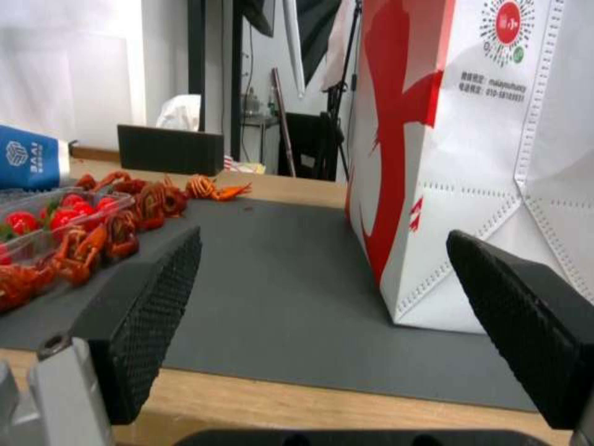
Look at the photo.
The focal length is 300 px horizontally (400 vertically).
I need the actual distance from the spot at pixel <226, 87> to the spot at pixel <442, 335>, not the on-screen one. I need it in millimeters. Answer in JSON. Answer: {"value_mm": 1240}
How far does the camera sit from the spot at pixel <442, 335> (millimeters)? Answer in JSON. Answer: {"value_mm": 248}
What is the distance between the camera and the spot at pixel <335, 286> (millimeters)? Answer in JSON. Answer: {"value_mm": 307}
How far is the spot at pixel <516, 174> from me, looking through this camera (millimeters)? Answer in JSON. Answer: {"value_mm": 227}
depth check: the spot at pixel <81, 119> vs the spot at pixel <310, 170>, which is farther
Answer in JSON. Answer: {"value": "spot at pixel <310, 170>"}
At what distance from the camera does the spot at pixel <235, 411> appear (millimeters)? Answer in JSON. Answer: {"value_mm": 171}
